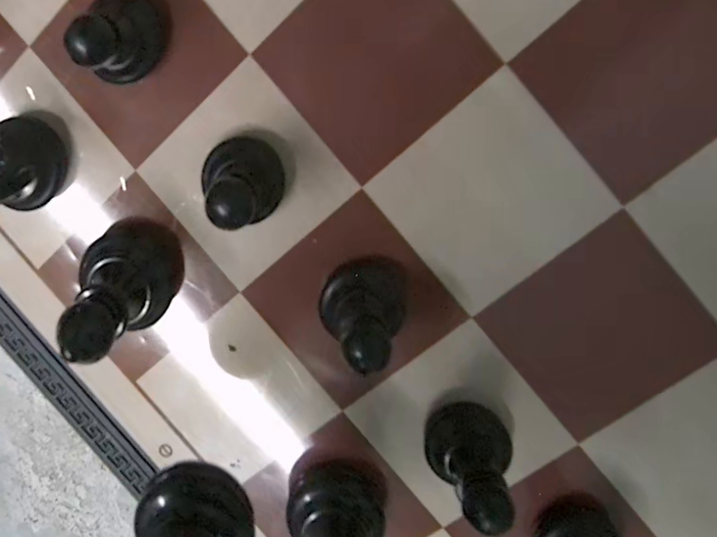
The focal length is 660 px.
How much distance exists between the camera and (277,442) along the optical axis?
144mm

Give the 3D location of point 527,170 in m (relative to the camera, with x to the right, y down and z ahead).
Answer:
(0.027, -0.017, 0.129)

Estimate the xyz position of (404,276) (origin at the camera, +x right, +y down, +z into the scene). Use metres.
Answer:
(0.007, 0.001, 0.134)

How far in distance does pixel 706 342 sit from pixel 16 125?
0.428ft

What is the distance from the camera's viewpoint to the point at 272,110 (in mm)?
123

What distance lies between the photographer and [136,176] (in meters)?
0.125

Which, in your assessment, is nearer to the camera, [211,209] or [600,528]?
[211,209]

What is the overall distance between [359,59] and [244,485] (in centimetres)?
8.7

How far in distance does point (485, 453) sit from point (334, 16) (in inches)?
3.12

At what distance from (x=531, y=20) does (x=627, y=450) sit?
7.7 cm

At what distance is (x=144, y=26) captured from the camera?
11.1 cm

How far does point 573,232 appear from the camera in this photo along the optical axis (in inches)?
5.22

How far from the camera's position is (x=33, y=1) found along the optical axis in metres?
0.113

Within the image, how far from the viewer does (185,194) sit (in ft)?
0.415

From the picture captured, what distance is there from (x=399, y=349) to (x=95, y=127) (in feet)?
0.236

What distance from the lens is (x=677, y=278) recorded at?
0.447 feet

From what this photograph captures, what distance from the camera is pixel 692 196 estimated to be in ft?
0.432

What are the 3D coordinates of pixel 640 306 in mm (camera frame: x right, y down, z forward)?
(47, 5, 137)

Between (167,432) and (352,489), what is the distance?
0.040m

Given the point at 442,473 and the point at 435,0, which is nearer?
the point at 435,0

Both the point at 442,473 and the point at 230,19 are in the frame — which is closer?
the point at 230,19
